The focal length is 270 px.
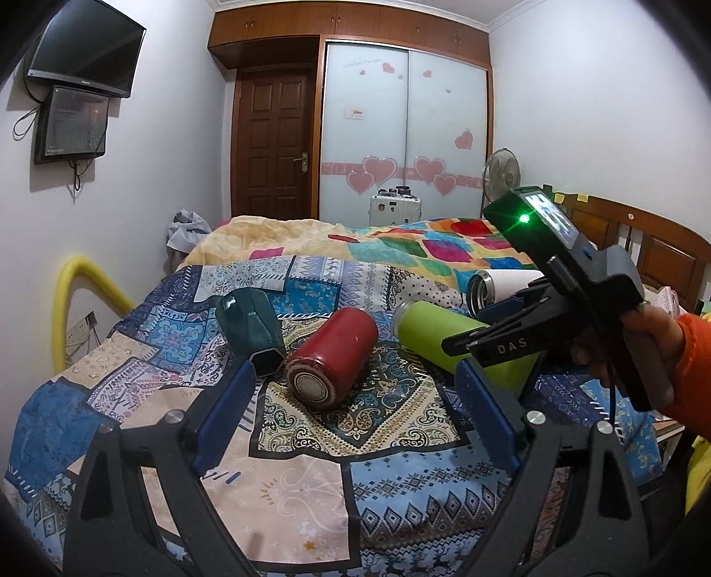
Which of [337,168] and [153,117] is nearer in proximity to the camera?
[153,117]

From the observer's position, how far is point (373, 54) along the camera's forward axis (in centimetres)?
163.8

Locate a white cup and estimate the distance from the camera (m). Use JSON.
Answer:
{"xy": [498, 284], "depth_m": 0.345}

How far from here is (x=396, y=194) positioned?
1830 mm

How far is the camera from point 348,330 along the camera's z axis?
0.854ft

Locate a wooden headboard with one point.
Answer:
(658, 253)

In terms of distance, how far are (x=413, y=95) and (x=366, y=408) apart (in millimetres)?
2348

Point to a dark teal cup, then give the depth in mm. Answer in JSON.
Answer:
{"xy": [251, 329], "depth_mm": 258}

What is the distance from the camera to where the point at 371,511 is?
0.127 metres

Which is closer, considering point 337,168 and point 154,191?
point 154,191

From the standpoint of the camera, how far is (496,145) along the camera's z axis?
1947 millimetres

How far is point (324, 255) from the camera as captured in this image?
64.8cm

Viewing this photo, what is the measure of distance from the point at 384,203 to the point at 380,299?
135.0 cm

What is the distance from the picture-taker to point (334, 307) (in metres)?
0.560

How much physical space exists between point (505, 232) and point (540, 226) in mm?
23

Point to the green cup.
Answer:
(440,333)

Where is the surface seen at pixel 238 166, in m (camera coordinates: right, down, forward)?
(-1.196, -1.224, 2.417)

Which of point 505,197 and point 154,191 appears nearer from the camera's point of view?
point 505,197

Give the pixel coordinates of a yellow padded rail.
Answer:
(61, 307)

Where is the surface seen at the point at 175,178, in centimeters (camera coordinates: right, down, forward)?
(-126.4, -75.6, 150.1)

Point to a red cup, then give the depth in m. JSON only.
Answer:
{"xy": [331, 355], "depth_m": 0.221}

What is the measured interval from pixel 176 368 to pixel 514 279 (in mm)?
586

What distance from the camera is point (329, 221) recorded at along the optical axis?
2.173 meters
